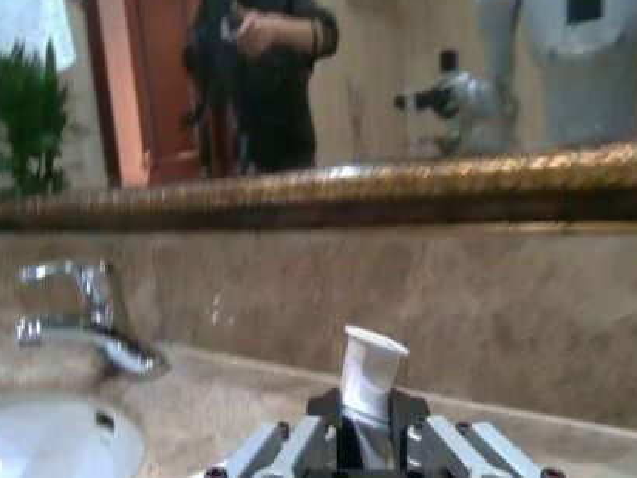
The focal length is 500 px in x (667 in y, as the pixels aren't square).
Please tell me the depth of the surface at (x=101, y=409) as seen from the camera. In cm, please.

67.0

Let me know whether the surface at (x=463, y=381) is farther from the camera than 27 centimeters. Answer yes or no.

Yes

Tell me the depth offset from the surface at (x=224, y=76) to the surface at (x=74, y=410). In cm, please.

-99.1

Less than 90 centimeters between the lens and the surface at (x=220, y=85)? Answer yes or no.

No

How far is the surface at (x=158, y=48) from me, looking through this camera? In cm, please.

247.6

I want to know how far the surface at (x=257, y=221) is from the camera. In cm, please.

60.8

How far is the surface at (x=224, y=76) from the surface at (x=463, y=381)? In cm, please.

138.7

